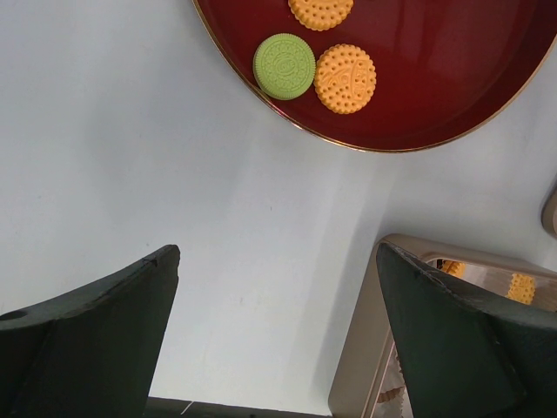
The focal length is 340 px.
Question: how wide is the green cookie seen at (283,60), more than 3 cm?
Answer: Yes.

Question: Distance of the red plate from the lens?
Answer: 27.2 cm.

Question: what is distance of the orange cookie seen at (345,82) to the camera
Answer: 24.6 cm.

